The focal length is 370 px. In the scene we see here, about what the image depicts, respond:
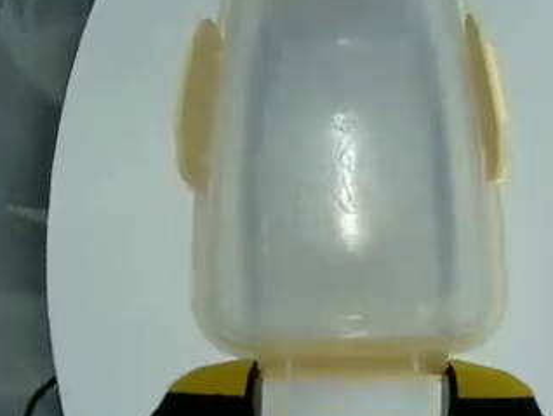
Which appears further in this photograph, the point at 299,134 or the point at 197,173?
the point at 299,134

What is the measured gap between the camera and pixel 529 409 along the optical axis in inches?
2.45

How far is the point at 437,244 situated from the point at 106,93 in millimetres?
233

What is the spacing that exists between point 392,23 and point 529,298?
0.17m

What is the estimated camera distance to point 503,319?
0.531 ft

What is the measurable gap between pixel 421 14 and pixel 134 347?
25.6cm

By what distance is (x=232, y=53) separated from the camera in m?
0.19

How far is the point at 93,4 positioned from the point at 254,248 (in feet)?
0.87

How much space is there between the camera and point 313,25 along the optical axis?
18.4 cm

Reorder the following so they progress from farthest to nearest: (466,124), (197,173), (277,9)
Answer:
1. (277,9)
2. (466,124)
3. (197,173)

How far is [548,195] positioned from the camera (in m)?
0.17

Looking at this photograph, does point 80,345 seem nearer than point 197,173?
No

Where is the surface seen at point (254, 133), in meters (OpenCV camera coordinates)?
(-0.011, -0.037, 0.182)

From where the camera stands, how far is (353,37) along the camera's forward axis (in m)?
0.18

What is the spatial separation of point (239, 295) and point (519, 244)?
149 mm

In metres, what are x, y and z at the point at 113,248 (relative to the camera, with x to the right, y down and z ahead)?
(-0.102, 0.025, 0.211)

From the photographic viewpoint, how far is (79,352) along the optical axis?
205mm

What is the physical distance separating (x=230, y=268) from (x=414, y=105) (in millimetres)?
123

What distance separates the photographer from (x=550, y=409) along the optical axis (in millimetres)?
144

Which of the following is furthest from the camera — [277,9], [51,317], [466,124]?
[51,317]

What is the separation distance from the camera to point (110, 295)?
20.6cm

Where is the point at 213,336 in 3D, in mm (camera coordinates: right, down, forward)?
(-36, 68, 186)

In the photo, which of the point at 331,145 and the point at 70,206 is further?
the point at 70,206
